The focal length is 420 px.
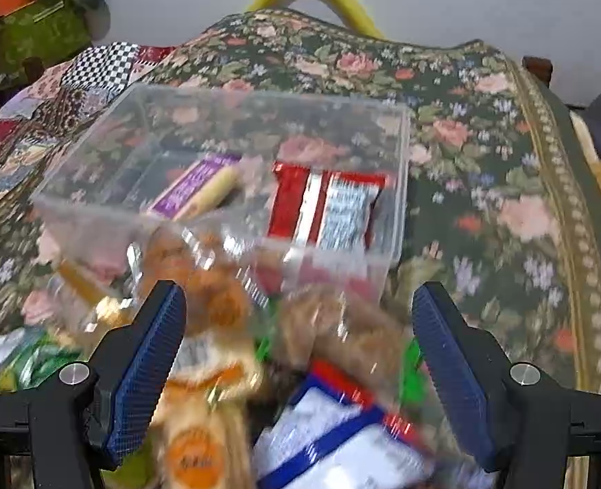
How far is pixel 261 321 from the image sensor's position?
8.25 inches

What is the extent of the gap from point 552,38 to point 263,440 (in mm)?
1576

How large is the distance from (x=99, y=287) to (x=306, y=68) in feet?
1.473

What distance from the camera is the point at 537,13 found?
113.6cm

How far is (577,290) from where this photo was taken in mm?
266

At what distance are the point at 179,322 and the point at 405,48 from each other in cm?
65.9

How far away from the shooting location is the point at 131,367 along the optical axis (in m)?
0.078

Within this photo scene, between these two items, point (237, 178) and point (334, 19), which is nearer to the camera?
point (237, 178)

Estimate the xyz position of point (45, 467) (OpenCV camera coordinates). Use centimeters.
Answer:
(-3.9, 3.6, 5.1)

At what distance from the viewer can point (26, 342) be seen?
21.0 cm

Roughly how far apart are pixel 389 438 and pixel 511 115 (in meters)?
0.409

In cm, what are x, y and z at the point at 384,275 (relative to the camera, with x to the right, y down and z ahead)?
(4.6, 1.8, 23.3)

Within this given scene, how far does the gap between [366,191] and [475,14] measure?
1.280 m

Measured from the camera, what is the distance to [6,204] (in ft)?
1.577

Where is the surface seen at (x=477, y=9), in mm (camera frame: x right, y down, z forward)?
(611, -779, 1192)

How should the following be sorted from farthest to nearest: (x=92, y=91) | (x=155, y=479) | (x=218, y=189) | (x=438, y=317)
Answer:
1. (x=92, y=91)
2. (x=218, y=189)
3. (x=155, y=479)
4. (x=438, y=317)

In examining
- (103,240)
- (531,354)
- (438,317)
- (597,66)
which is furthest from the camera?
(597,66)

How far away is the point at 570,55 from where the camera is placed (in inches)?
47.53

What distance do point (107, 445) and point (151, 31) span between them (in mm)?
1802

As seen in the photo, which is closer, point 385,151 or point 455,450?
point 455,450

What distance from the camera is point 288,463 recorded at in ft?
0.588

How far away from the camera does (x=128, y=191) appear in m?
0.365
